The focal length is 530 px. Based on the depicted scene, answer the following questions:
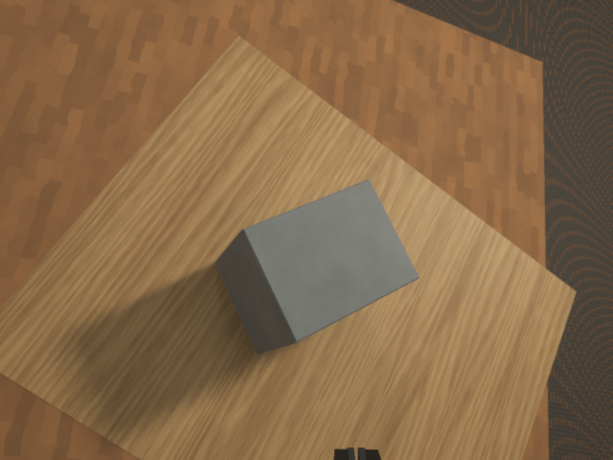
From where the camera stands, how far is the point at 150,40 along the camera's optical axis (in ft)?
1.33

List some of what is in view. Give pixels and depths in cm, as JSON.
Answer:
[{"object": "box", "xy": [313, 266], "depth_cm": 30.7}]

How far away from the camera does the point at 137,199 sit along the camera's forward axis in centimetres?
36.7

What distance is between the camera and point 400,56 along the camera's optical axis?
489 mm

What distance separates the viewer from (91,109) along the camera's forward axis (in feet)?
1.23

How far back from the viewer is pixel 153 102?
1.287 ft

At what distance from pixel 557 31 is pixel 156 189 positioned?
1.89 m

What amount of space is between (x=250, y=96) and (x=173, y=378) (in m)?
0.22

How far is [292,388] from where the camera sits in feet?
1.20

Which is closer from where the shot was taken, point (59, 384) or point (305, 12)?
point (59, 384)

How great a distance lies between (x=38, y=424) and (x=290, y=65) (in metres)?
0.32

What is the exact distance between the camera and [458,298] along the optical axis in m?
0.43

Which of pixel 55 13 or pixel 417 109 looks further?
pixel 417 109

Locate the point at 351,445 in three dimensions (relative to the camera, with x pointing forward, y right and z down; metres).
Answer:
(0.370, 0.031, 0.150)

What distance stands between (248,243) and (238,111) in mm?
154

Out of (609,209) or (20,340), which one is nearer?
(20,340)

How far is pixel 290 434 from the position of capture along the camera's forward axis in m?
0.36

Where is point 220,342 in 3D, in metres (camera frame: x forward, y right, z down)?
(0.359, -0.058, 0.076)
